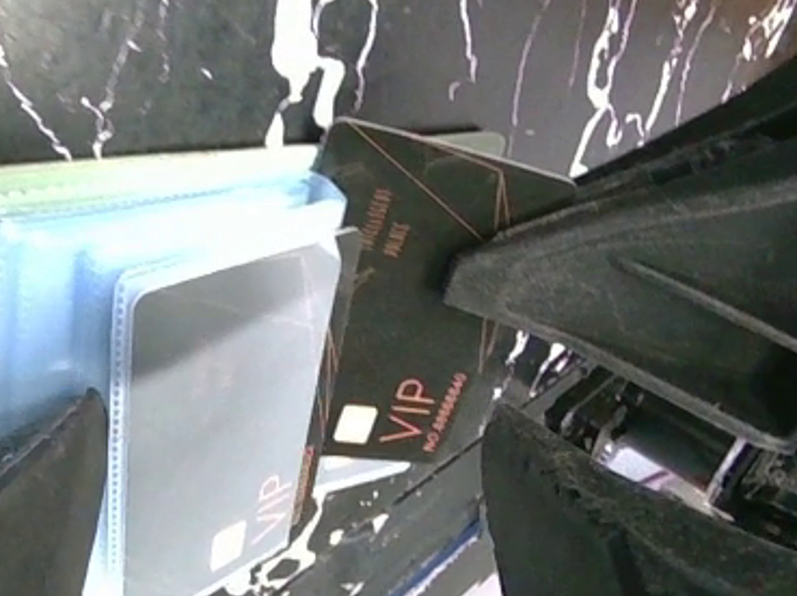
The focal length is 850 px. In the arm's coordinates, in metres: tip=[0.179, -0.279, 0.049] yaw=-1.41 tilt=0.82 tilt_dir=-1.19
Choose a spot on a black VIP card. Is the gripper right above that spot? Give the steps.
Black VIP card: at (424, 363)
Spot straight below the gripper: (217, 361)
Gap right in the image ≈ 0.052 m
Gap up in the image ≈ -0.030 m
Image right, in the arm's axes = (cos(yaw), sin(yaw)) = (cos(-1.41), sin(-1.41)) = (0.160, -0.987)
Image up, in the arm's axes = (-sin(yaw), cos(yaw)) = (0.987, 0.160)
Move = gap right · image right + gap up · image up = 0.052 · (0.160, -0.987) + (-0.030) · (0.987, 0.160) = (-0.021, -0.056) m
New position = tip + move = (0.179, -0.279) + (-0.021, -0.056) = (0.158, -0.335) m
Distance to move = √((-0.021)² + (-0.056)²) = 0.060 m
Lined up (within 0.02 m)? 0.060 ≥ 0.02, so no
